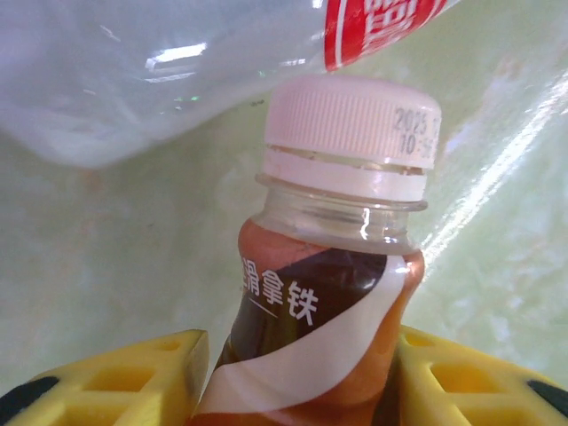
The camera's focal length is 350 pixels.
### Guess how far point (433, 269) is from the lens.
The depth is 15.3 centimetres.

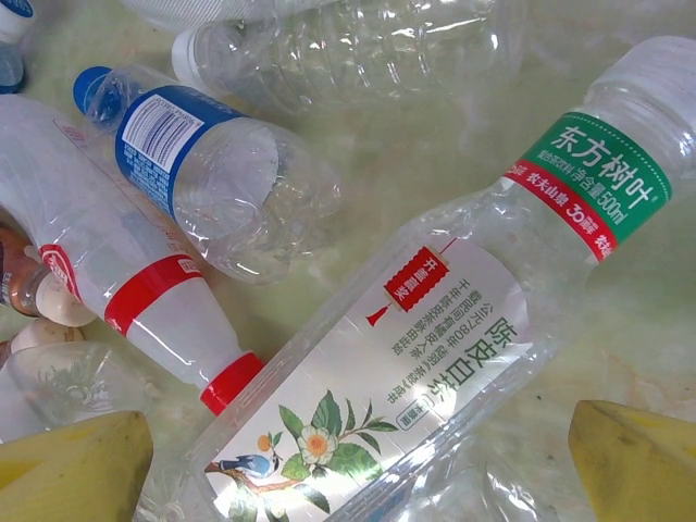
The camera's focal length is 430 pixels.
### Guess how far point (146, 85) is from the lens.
The depth is 18.2 centimetres.

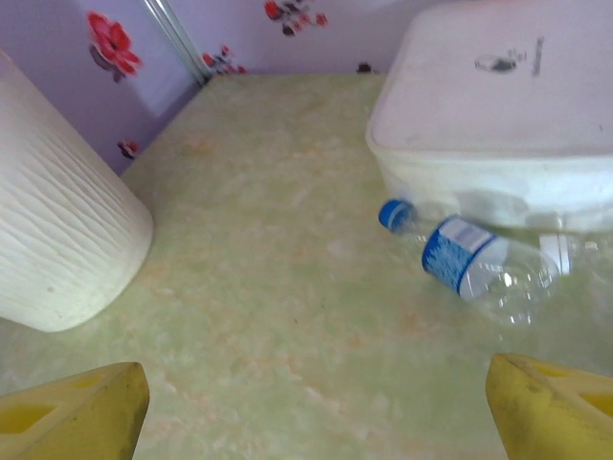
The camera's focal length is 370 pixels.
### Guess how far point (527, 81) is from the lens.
The depth is 31.8 centimetres.

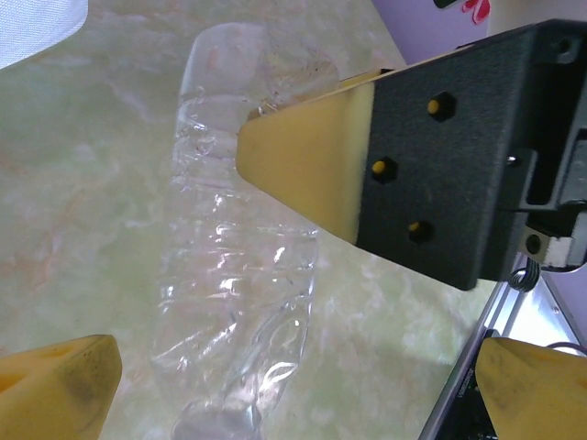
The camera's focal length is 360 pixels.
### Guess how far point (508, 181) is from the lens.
The depth is 8.5 centimetres.

